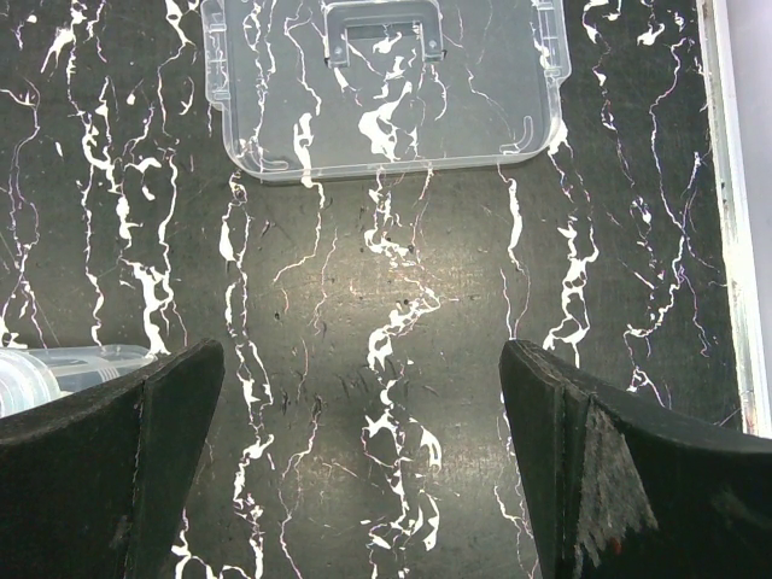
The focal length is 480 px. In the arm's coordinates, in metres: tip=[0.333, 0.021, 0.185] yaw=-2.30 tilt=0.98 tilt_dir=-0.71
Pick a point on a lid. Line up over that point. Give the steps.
Lid: at (346, 87)
Spot straight below the gripper: (373, 344)
Offset right in the image ≈ -0.019 m
Offset up in the image ≈ 0.179 m
Image right, in the arm's axes = (cos(yaw), sin(yaw)) = (cos(-2.30), sin(-2.30)) = (-0.666, -0.746)
Image up, in the arm's axes = (-sin(yaw), cos(yaw)) = (0.746, -0.666)
Move = offset right · image right + offset up · image up = -0.019 · (-0.666, -0.746) + 0.179 · (0.746, -0.666) = (0.146, -0.105) m
New position = tip + move = (0.333, 0.021) + (0.146, -0.105) = (0.479, -0.084) m
Distance to move = √(0.146² + (-0.105)²) = 0.180 m
Lined up before the move (within 0.02 m)? 0.180 ≥ 0.02, so no
